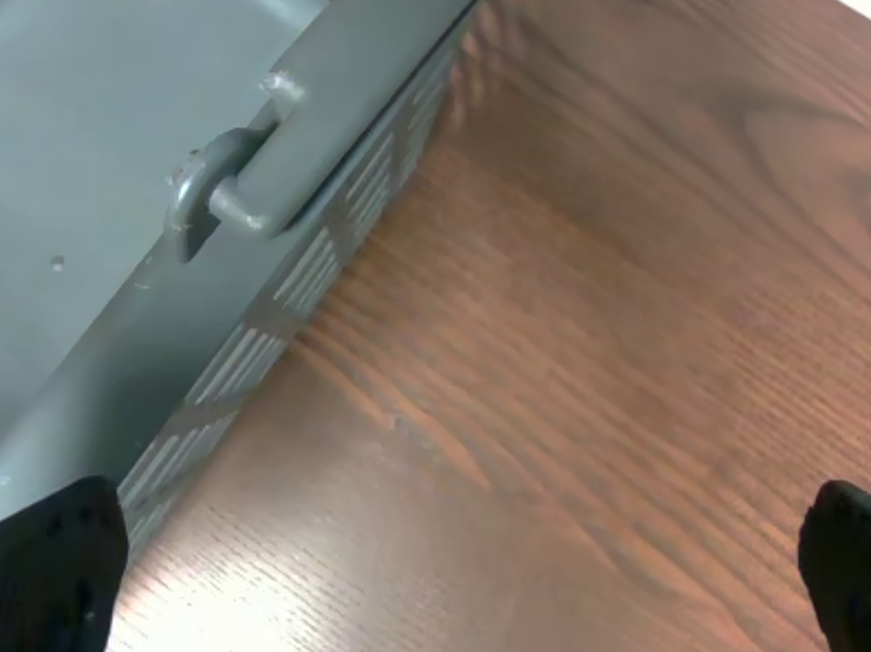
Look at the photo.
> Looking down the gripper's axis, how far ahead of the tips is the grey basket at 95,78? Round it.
About 32 cm
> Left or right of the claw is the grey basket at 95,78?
Left
